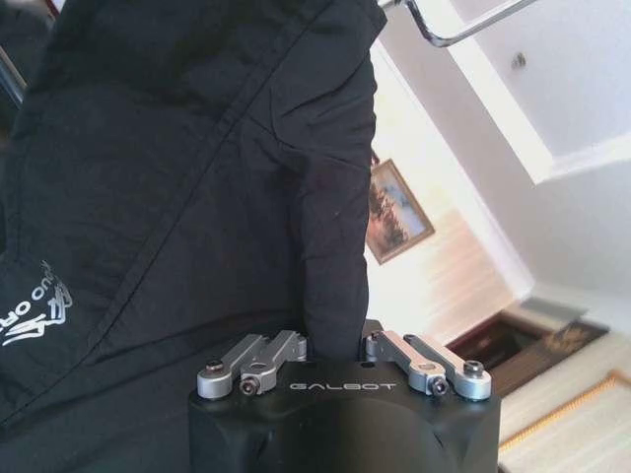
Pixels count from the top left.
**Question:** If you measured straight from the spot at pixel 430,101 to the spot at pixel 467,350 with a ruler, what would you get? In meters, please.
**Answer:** About 2.273 m

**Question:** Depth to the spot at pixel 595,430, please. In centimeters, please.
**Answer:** About 182.6 cm

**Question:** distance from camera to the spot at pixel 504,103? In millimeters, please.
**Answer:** About 2625 mm

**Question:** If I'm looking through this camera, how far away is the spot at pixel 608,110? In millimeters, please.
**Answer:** About 1956 mm

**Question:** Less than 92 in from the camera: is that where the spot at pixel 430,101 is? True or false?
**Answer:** False

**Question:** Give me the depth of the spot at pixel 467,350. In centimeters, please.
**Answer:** About 350.0 cm

